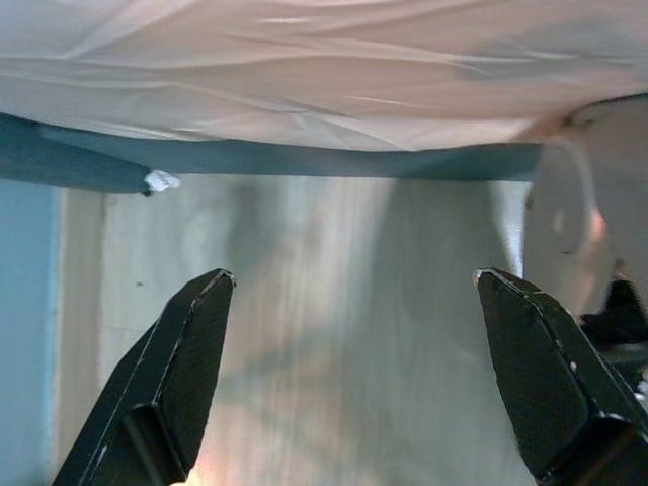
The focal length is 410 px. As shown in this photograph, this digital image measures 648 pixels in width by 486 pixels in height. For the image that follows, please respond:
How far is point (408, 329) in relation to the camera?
0.484 meters

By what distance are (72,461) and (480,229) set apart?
18.11 inches

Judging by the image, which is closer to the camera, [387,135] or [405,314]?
[387,135]

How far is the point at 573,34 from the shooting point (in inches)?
5.06

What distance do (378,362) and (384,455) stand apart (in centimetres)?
11.0

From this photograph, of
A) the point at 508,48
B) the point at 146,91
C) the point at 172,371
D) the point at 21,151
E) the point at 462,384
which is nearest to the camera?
the point at 172,371

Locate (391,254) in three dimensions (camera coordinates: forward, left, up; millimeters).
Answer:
(486, -75, -15)

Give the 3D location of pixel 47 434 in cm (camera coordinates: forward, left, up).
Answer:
(50.6, 34.3, -23.7)

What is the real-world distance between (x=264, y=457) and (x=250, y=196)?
12.76 inches

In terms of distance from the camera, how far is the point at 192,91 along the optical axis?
0.203 metres

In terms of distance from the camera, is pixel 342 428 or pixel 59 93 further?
pixel 342 428

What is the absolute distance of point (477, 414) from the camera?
47.0 cm

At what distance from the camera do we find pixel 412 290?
0.483 m

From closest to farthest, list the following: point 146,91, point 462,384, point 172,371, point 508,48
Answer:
point 172,371
point 508,48
point 146,91
point 462,384

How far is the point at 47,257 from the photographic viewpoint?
1.576 ft

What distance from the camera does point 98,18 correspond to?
0.470 ft

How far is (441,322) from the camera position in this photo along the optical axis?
0.477 metres

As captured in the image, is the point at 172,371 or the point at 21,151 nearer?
the point at 172,371

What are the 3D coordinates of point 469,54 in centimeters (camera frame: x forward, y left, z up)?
(14.4, -5.0, 6.6)

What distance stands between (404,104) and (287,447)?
453mm

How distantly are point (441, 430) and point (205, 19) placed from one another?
48.1 cm

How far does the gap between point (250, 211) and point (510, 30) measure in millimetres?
419

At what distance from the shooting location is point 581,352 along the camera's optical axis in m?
0.074
